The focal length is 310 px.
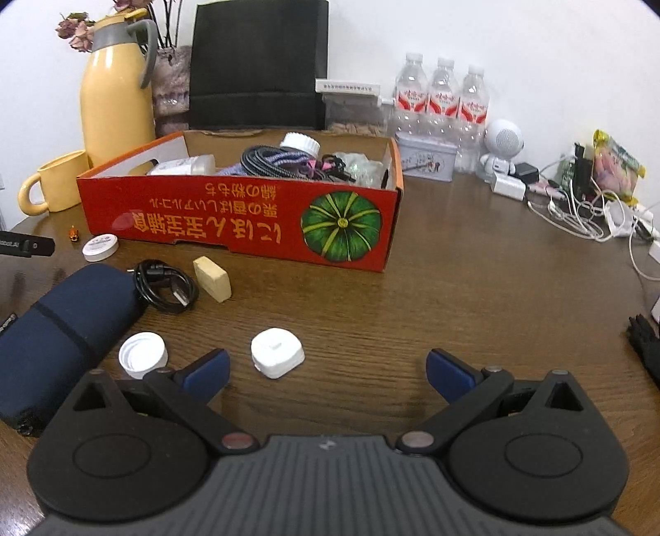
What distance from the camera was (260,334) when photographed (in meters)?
0.165

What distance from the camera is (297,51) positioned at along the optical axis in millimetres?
404

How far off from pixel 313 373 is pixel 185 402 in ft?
0.321

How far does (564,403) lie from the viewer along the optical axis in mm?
67

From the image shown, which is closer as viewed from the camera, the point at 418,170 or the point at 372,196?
the point at 372,196

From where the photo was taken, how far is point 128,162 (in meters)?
0.305

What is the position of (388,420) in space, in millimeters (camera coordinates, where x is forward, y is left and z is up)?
(138, -29, -71)

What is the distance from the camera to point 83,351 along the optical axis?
130 millimetres

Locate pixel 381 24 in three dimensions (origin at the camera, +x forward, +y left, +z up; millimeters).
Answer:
(438, -99, 484)

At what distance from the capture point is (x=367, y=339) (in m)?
0.184

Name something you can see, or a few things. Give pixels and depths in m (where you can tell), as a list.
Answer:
- round white disc [100, 246]: 0.237 m
- blue case [58, 330]
- white cap [143, 355]: 0.147 m
- white charger [277, 353]: 0.156 m
- beige block [211, 279]: 0.191 m
- red box [248, 218]: 0.228 m

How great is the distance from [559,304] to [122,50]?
67.2 centimetres

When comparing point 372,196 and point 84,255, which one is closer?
point 372,196

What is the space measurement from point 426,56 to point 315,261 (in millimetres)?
508

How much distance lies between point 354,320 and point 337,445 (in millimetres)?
142

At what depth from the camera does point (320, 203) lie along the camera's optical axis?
0.212m

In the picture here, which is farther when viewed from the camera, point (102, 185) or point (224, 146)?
point (224, 146)

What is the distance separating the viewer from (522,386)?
0.078m
